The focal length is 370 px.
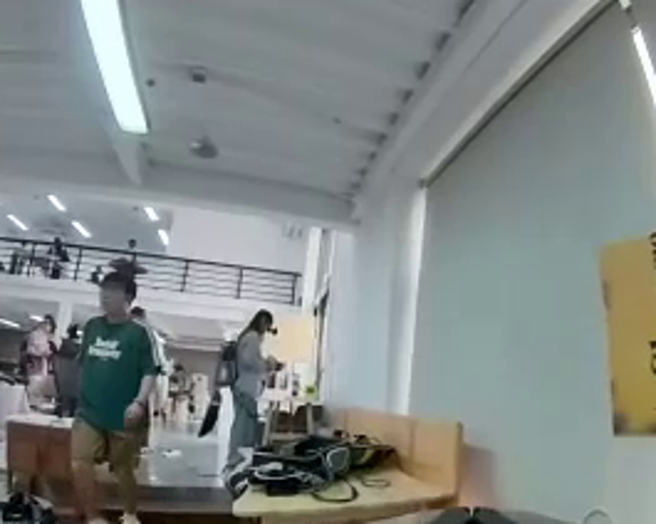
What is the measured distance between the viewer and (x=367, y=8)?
1718mm

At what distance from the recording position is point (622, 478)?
0.692 metres

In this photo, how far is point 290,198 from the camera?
3.411 metres

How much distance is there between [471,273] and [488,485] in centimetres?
98.7

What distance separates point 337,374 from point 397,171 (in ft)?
6.069

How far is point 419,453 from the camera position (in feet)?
5.006

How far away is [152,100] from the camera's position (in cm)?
253.2

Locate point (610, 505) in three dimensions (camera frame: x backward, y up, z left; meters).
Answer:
(-0.702, -0.688, -0.745)

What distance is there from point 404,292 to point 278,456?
124.8 cm

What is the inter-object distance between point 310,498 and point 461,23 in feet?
7.071

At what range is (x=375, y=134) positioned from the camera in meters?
2.632

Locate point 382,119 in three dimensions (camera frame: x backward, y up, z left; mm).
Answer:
(-2465, 945, -319)

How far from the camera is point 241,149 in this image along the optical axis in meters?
3.006

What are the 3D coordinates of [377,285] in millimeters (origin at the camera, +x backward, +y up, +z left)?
(-2568, -157, -328)

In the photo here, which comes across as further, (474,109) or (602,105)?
(474,109)

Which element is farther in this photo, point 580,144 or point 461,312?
point 461,312

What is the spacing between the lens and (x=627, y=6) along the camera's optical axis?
3.094ft

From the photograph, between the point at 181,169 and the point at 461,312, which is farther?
the point at 181,169

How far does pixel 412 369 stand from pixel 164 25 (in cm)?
236.6

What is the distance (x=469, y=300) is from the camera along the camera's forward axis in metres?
1.684

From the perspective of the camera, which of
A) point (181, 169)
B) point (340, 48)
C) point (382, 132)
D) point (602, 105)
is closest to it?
point (602, 105)

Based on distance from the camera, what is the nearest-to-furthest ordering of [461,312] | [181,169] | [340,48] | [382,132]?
[461,312]
[340,48]
[382,132]
[181,169]

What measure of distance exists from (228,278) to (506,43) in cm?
407.3
